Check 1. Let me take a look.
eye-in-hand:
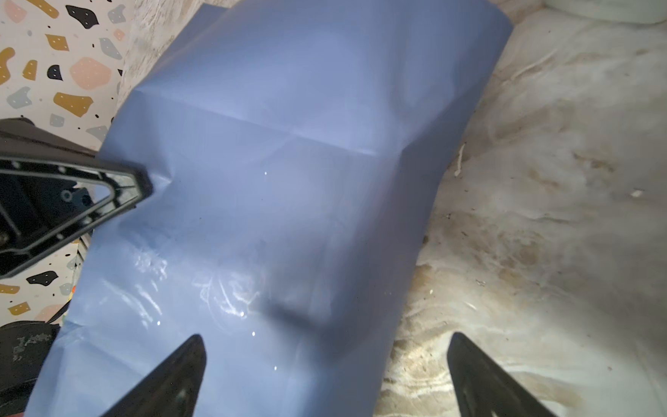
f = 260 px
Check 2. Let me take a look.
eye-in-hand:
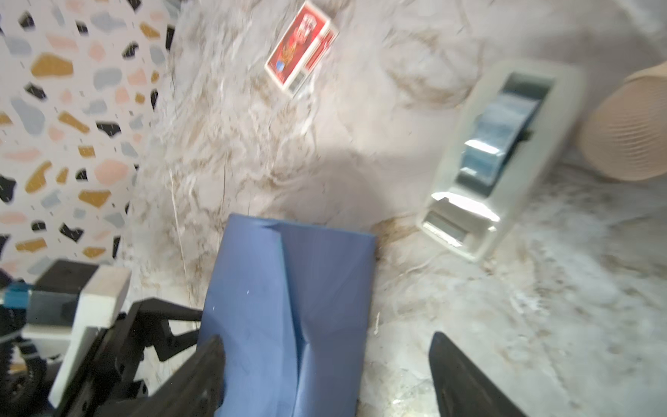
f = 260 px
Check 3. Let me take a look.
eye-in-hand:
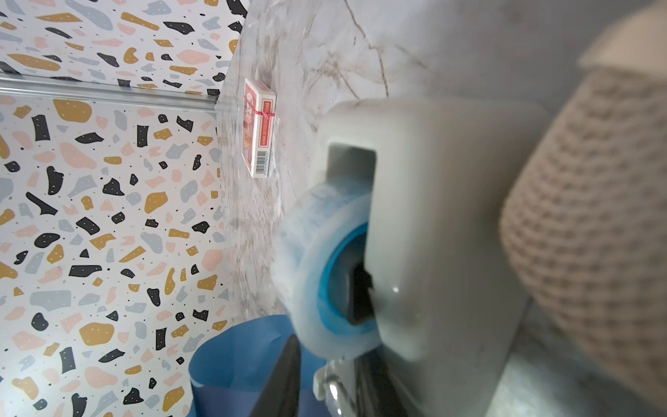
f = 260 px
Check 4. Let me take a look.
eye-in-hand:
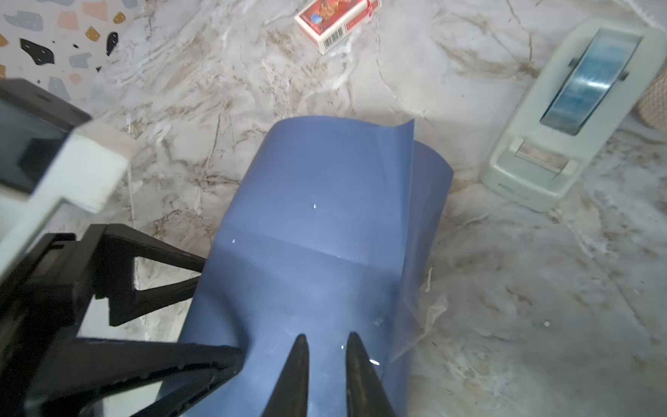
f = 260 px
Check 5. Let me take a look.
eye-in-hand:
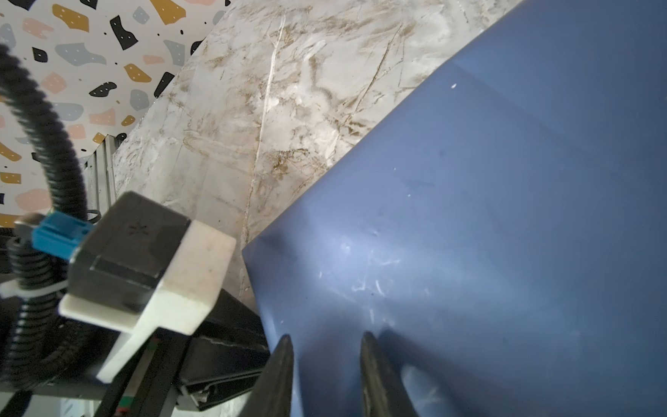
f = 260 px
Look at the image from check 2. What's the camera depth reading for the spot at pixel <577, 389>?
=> 15.4 cm
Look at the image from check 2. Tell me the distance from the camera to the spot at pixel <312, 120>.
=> 29.5 cm
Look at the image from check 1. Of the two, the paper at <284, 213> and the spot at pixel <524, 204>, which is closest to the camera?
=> the paper at <284, 213>
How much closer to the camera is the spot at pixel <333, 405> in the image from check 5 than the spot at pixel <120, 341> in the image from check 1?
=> 3.6 cm
